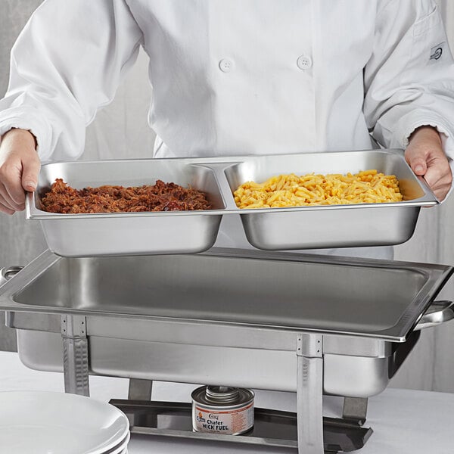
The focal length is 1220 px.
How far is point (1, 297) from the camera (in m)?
1.61
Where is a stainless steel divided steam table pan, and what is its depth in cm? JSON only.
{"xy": [223, 204], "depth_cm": 161.3}
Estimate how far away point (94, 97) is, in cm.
194.0
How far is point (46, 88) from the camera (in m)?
1.86
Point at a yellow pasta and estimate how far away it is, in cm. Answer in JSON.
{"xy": [319, 191], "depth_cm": 164.9}
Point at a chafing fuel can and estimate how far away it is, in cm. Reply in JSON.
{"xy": [222, 409], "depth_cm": 158.0}
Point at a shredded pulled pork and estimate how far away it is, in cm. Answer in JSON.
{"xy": [122, 198], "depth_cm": 167.6}
